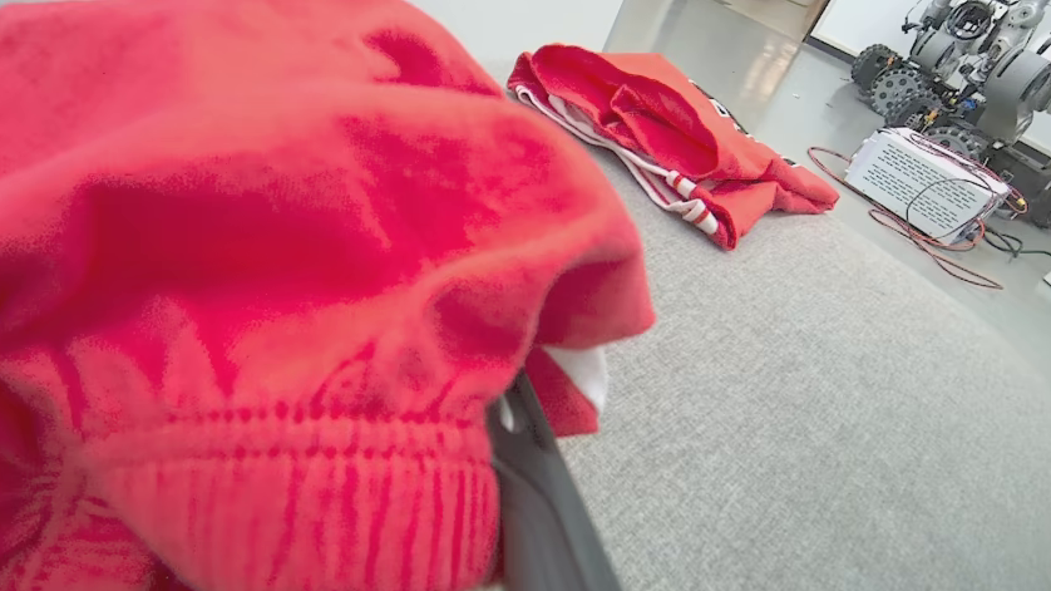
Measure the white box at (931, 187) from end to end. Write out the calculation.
Physical span ≈ 34.5 cm
Edges: (862, 143), (982, 221)
Span in pixels = √((982 - 862)² + (221 - 143)²) = 143 px
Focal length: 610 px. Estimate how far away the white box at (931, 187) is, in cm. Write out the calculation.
Distance from the camera = focal length × physical span / span in pixels = 610 × 34.5 / 143 = 147.2 cm
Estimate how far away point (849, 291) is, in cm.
34.2
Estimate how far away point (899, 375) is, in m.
0.29
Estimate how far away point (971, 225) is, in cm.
152.9
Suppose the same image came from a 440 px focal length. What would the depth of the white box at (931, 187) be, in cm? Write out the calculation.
Distance from the camera = focal length × physical span / span in pixels = 440 × 34.5 / 143 = 106.2 cm
